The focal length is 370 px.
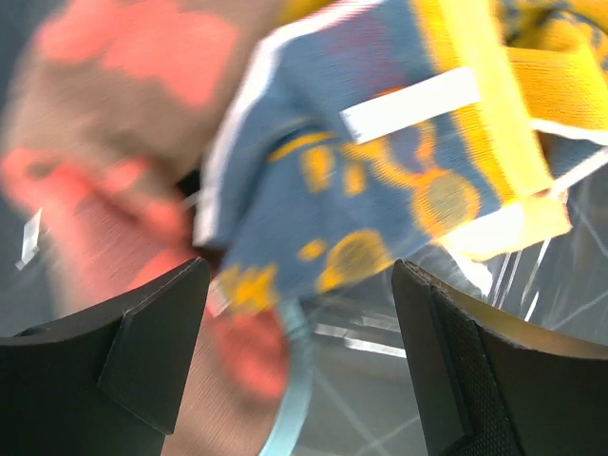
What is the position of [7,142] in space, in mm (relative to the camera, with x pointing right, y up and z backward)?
(-154, 44, -190)

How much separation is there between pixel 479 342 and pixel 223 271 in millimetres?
128

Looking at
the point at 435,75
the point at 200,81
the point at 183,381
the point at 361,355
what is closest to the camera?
the point at 183,381

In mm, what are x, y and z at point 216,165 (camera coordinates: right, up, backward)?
(-43, 30, -178)

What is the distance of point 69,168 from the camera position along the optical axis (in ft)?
0.60

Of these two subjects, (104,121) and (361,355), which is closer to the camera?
(104,121)

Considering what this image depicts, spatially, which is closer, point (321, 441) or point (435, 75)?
point (435, 75)

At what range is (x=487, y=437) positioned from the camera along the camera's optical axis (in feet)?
0.25

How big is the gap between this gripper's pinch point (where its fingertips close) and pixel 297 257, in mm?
22

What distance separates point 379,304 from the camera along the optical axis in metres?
0.25

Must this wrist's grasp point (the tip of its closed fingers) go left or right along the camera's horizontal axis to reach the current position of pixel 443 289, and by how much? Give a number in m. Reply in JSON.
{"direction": "right", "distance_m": 0.045}

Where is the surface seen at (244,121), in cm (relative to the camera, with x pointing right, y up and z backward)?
(-2.8, 4.9, -17.2)

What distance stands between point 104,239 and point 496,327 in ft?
0.59

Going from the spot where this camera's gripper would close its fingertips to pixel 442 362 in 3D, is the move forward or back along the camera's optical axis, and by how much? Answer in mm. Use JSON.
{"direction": "back", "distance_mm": 47}

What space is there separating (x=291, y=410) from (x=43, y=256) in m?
0.19

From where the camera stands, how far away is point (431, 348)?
0.11 metres

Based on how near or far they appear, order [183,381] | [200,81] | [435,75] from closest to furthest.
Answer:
[183,381] < [435,75] < [200,81]

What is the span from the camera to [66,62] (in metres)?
0.16

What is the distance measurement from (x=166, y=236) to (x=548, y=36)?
19.9 centimetres

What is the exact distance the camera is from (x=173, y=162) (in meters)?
0.18

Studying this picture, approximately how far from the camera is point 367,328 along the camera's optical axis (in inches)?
10.05

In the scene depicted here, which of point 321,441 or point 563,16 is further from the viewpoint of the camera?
point 321,441

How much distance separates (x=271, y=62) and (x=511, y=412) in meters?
0.15

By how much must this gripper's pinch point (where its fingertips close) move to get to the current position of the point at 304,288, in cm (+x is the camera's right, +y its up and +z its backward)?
(0.2, -1.0, -2.3)

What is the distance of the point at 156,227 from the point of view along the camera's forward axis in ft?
0.62

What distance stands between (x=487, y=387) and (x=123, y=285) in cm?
17.0

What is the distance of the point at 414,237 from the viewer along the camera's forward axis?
0.16 m
